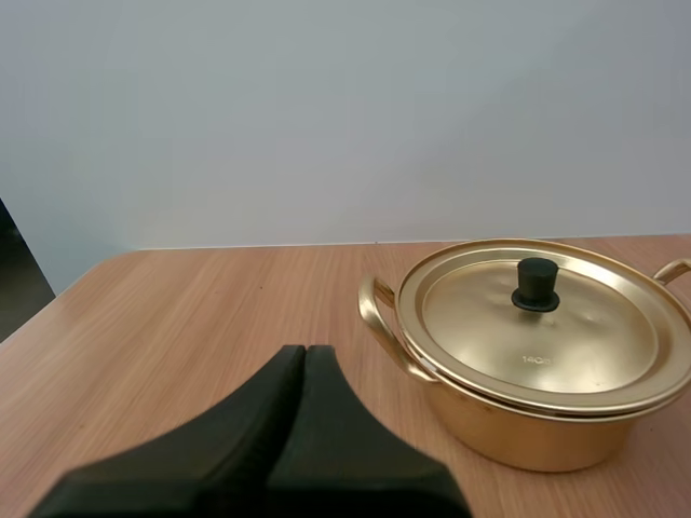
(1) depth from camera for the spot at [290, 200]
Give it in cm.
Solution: 48.1 cm.
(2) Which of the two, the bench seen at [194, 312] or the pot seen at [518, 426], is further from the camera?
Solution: The bench.
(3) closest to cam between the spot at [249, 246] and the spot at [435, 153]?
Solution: The spot at [435, 153].
